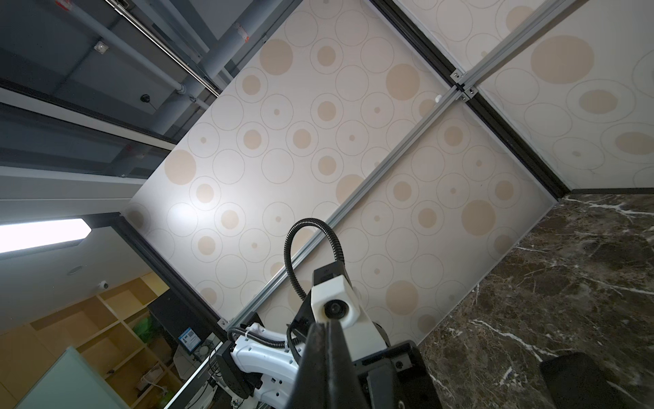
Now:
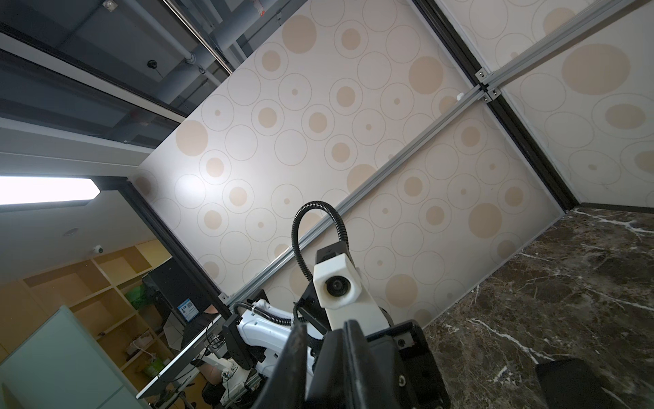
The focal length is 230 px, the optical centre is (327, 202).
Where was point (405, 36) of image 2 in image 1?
[378, 47]
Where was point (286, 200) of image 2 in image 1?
[277, 218]
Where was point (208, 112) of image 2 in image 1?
[194, 140]
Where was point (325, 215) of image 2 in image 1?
[317, 230]
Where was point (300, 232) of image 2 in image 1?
[293, 250]
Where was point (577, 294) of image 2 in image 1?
[575, 285]
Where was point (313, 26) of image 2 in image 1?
[289, 47]
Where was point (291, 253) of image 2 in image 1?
[285, 272]
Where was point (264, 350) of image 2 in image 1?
[260, 376]
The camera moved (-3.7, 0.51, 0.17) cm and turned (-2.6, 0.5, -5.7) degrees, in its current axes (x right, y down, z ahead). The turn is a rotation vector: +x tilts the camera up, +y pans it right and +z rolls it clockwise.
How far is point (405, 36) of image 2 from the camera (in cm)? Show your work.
Same point in image 1: (378, 47)
Lens distortion: small, but non-square pixels can throw off triangulation
Depth by eye ≈ 69.7 cm
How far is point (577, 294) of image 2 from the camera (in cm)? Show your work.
Same point in image 1: (575, 285)
Lens distortion: small
Corrected for the turn = (575, 285) rotated by (2.6, -0.5, 5.7) degrees = (558, 296)
Disparity in x = 558 - 577 = -19 px
Pixels from centre = 558 - 327 = 231 px
Depth = (focal length · move right - pixels from centre · move ahead) / disparity = (230 · (-3.7) - 231 · 0.17) / (-19) = (-851 - 39.27) / (-19) = -890.27 / (-19) = 46.9 cm
